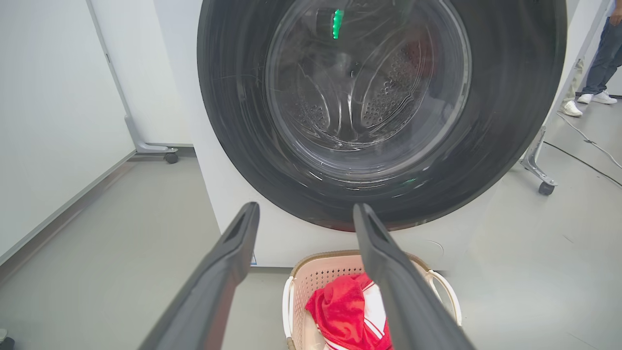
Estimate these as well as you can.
Report the depth value at the basket at (315,262).
[a] 45 centimetres [b] 31 centimetres
a
Report the depth value at the spot at (331,118).
[a] 71 centimetres [b] 129 centimetres [c] 39 centimetres
c
Report the depth value at the door at (510,122).
[a] 16 centimetres [b] 27 centimetres [c] 9 centimetres
b
Report the depth value at the spot at (567,128).
[a] 673 centimetres [b] 310 centimetres [c] 1464 centimetres [d] 142 centimetres
d
Report the depth value at the spot at (107,298).
[a] 25 centimetres [b] 48 centimetres [c] 186 centimetres [d] 95 centimetres
b
Report the depth value at the spot at (412,47).
[a] 31 centimetres [b] 8 centimetres [c] 20 centimetres [d] 12 centimetres
a
Need depth of the spot at (437,45) from the camera.
[a] 49 centimetres [b] 30 centimetres
b
Work out how far the spot at (547,211) is from the camera's viewpoint.
[a] 75 centimetres [b] 140 centimetres
a
